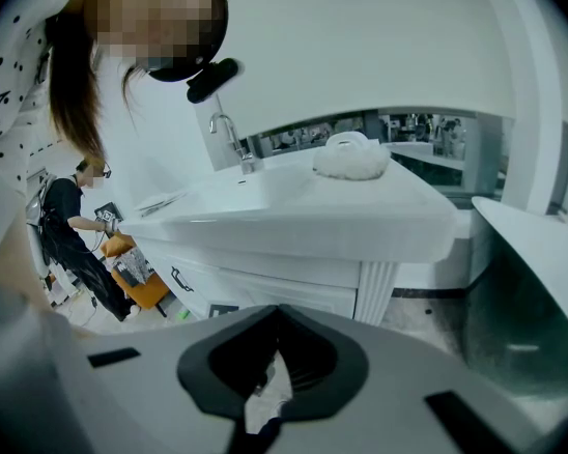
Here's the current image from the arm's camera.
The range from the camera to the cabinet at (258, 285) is 30 centimetres.
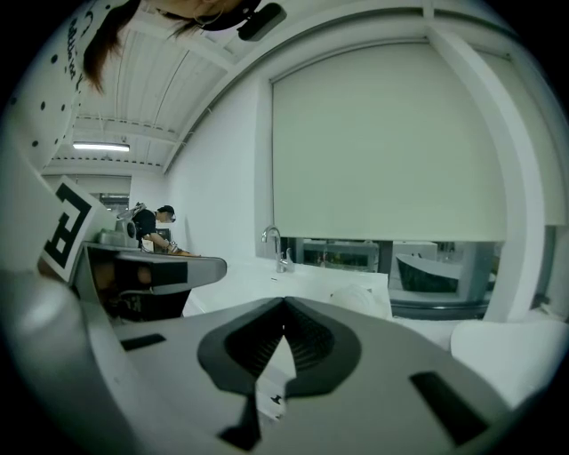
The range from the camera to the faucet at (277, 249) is 70 centimetres.
